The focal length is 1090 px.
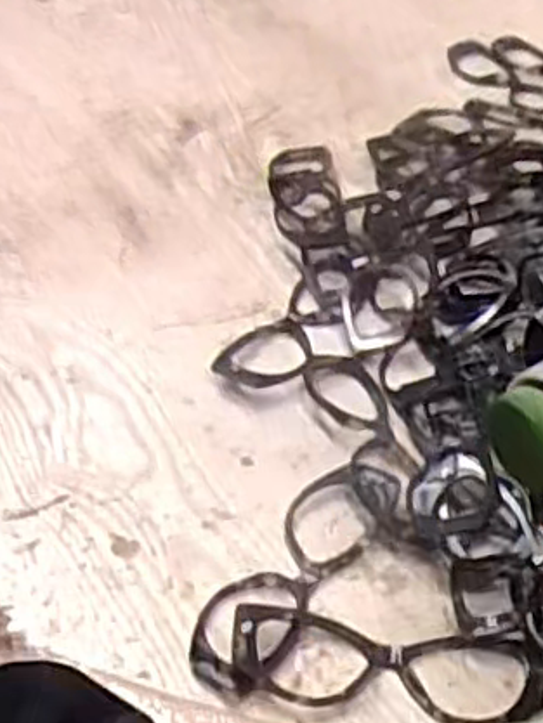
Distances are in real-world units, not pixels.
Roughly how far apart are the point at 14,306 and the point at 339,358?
7.96 inches

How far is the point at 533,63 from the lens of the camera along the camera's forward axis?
915 mm

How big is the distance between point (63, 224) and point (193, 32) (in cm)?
27.7

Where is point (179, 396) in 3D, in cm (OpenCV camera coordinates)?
(-5.3, 2.0, 63.0)

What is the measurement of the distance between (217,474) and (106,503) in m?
0.062

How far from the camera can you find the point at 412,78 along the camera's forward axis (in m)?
0.902

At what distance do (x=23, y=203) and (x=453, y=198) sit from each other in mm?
296

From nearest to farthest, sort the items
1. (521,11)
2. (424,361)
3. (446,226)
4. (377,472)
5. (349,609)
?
(349,609)
(377,472)
(424,361)
(446,226)
(521,11)

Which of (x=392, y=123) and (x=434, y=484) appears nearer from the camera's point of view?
(x=434, y=484)

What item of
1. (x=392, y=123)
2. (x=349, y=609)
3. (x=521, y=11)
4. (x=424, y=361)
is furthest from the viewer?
(x=521, y=11)

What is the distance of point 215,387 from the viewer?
634 mm

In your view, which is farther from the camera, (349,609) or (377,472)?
(377,472)

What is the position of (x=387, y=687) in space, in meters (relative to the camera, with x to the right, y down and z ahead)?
(0.054, 0.151, 0.498)

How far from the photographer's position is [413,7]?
98.1 centimetres

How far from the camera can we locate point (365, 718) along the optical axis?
488mm

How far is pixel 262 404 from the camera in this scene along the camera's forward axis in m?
0.630

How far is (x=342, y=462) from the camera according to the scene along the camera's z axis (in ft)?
1.949

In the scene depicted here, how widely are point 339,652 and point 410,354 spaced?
214mm

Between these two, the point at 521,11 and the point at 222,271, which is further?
the point at 521,11

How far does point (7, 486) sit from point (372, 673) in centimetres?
21.4

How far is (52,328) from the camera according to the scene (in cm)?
65.2

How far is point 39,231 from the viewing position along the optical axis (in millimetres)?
732

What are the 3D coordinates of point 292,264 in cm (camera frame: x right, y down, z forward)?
(1.4, -6.3, 71.9)
